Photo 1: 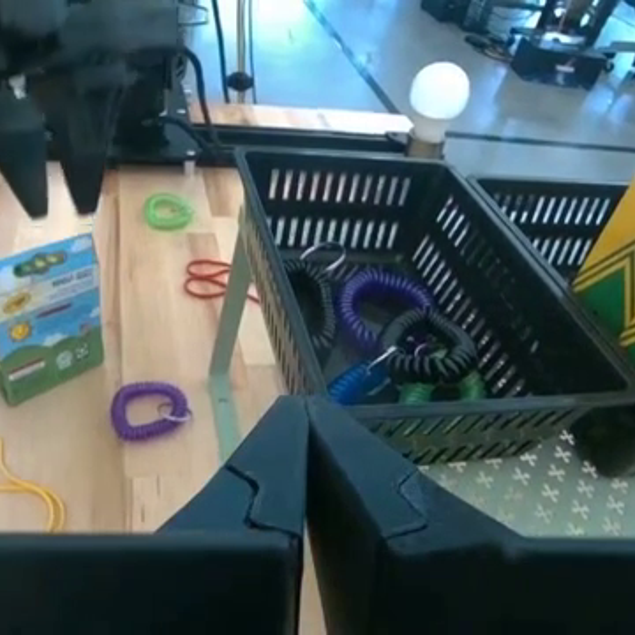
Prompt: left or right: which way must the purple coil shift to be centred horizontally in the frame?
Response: right

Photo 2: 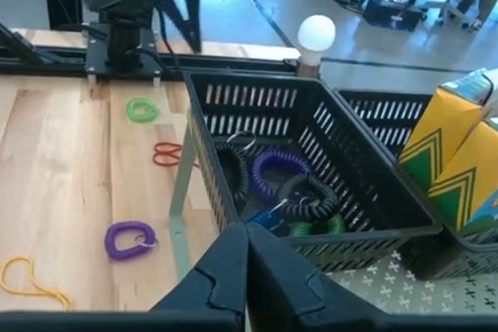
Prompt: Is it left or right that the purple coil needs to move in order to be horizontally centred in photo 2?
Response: right

